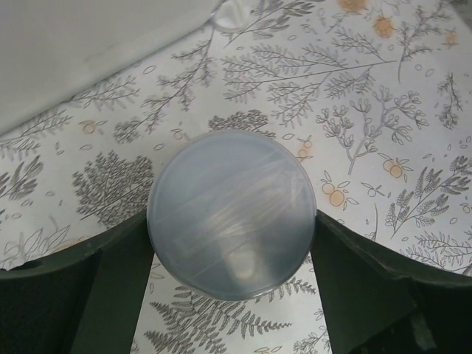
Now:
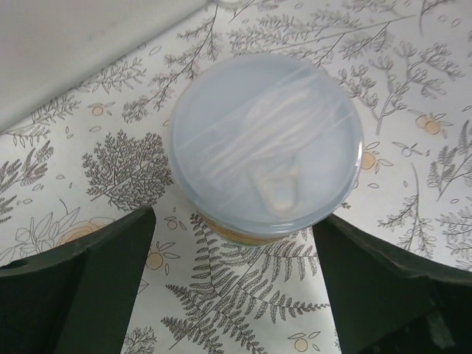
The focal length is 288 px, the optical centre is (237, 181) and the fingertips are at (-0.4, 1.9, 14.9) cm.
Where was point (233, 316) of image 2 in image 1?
[208, 332]
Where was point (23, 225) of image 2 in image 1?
[12, 239]
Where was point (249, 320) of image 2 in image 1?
[222, 335]
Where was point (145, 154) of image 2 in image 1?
[135, 177]
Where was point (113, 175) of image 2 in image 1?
[103, 196]
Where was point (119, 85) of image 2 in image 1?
[112, 104]
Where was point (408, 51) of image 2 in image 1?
[385, 96]
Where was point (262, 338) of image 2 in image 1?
[232, 351]
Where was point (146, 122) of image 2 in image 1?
[137, 144]
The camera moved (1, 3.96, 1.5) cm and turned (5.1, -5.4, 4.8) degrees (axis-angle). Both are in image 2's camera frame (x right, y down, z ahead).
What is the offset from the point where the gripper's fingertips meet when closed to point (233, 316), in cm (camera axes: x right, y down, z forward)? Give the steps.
Match in image 1: (208, 332)
Lens distortion: small
Corrected for the turn = (208, 332) rotated by (-5.1, 5.4, -4.8) degrees = (249, 367)
Shift in y = 367 − 316 = 51 px
Pixels from centre = 367 − 181 = 186 px
Depth = (focal length × move down − pixels from centre × move ahead) ÷ shift = (288 × 3.96 − 186 × 1.5) ÷ 51 = (1140.48 − 279) ÷ 51 = 861.48 ÷ 51 = 16.9 cm
Right of the camera = (x − centre x) × depth ÷ focal length = (233 − 237) × 16.9 ÷ 288 = -0.2 cm
Down from the camera = (y − centre y) × depth ÷ focal length = (316 − 181) × 16.9 ÷ 288 = 7.9 cm
From the fingertips = (right, down, depth) − fingertips = (-0.2, 7.9, 16.9) − (-0.4, 1.9, 14.9) = (0.2, 6.0, 2.0) cm
Would the fingertips close on that exact spot? no
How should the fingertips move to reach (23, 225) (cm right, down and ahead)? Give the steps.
Match in image 1: (12, 239)
Lens distortion: small
Corrected for the turn = (12, 239) rotated by (-5.1, 5.4, -4.8) degrees = (54, 278)
Shift in y = 278 − 225 = 53 px
Pixels from centre = 278 − 181 = 97 px
Depth = (focal length × move down − pixels from centre × move ahead) ÷ shift = (288 × 3.96 − 97 × 1.5) ÷ 53 = (1140.48 − 145.5) ÷ 53 = 994.98 ÷ 53 = 18.8 cm
Right of the camera ≈ -14.2 cm
Down from the camera ≈ 2.9 cm
From the fingertips = (right, down, depth) − fingertips = (-14.2, 2.9, 18.8) − (-0.4, 1.9, 14.9) = (-13.8, 1.0, 3.9) cm
Would the fingertips close on that exact spot? no
